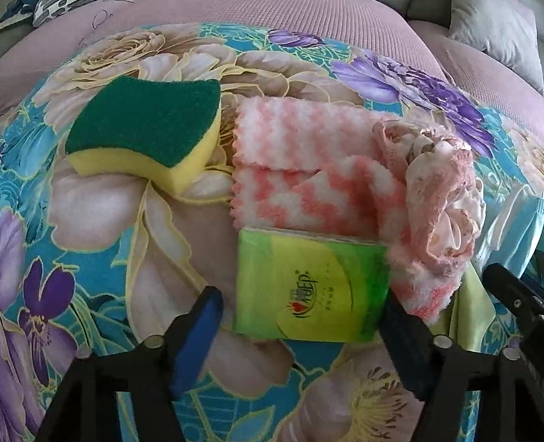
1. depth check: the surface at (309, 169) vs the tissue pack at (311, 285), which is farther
the surface at (309, 169)
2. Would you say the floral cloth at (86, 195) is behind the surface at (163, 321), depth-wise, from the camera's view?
yes
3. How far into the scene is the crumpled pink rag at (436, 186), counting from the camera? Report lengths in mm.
76 mm
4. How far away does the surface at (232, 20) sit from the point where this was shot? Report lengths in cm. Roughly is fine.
29 cm
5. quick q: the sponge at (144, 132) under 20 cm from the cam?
yes
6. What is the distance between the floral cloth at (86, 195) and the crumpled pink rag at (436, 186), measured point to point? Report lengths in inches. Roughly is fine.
8 in
